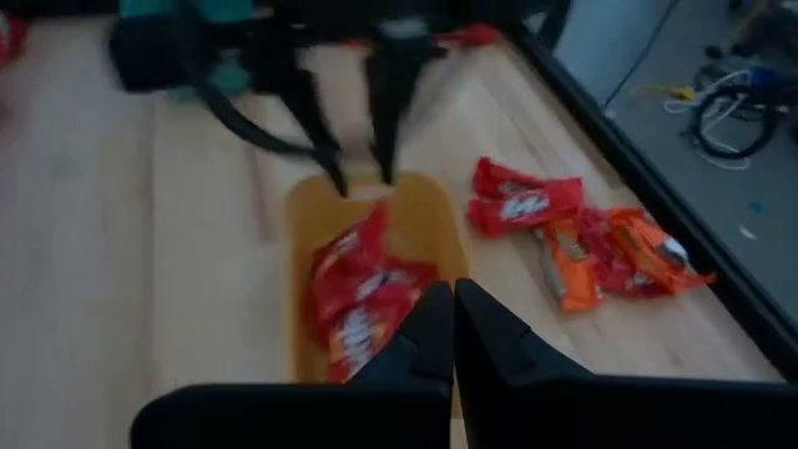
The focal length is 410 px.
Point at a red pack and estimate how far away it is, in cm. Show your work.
Position in the image: (530, 207)
Edge pixels: (472, 221), (582, 193)
Span in the image = sqrt((582 - 472)^2 + (221 - 193)^2) = 114 px
Actual span: about 8.7 cm
Distance from the camera = focal length * actual span / span in the image = 410 * 8.7 / 114 = 31.3 cm
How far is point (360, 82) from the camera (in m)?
0.41
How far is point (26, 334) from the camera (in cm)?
23.8
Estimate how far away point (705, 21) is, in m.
2.44
